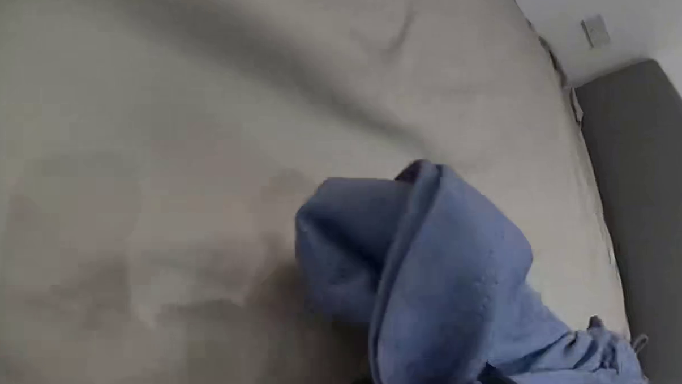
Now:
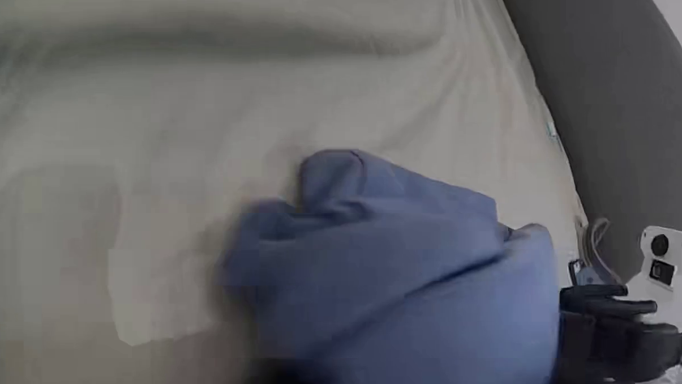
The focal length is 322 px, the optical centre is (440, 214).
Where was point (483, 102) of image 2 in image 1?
[581, 258]
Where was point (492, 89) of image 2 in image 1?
[585, 244]
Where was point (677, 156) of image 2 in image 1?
out of view
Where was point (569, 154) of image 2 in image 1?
[622, 278]
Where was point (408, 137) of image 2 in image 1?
[561, 294]
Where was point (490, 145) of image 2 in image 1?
[584, 288]
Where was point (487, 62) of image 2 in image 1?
[582, 221]
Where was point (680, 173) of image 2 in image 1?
out of view
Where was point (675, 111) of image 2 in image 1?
out of view
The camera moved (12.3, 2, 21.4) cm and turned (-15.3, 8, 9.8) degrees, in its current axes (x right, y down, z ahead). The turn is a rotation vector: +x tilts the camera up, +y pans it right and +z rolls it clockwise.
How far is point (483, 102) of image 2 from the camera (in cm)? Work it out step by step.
Match in image 1: (581, 258)
Lens distortion: too large to triangulate
Estimated depth ~ 35.0 cm
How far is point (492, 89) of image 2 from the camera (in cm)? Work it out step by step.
Match in image 1: (585, 244)
Lens distortion: too large to triangulate
Estimated depth ~ 39.9 cm
